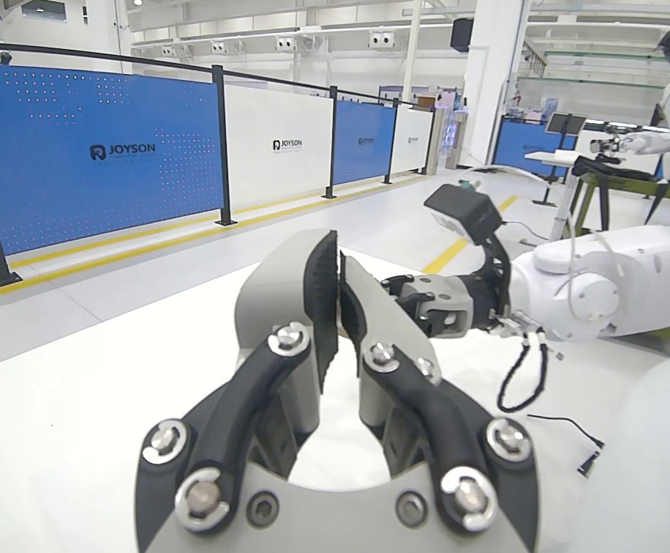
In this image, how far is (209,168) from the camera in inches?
101.59

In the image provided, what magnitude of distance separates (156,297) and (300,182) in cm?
207.5

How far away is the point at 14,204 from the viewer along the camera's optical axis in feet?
5.638

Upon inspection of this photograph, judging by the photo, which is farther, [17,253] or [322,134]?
[322,134]

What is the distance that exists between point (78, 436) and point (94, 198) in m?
2.086

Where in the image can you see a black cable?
(529,370)

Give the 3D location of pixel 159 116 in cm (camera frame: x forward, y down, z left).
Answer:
(216.7, -100.2, 110.3)

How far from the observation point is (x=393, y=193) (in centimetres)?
416.7

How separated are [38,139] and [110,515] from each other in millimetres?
2106

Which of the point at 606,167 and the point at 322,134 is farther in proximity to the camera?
the point at 322,134

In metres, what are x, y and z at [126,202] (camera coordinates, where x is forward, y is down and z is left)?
(2.183, -0.461, 1.304)

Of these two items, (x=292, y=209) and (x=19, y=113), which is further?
(x=292, y=209)

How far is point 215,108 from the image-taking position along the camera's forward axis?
8.028 feet

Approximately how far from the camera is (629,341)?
1734 millimetres

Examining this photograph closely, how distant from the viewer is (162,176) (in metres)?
2.310

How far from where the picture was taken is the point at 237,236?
2577mm

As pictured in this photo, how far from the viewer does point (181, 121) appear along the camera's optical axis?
7.498 feet

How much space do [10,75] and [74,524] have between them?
6.948 feet
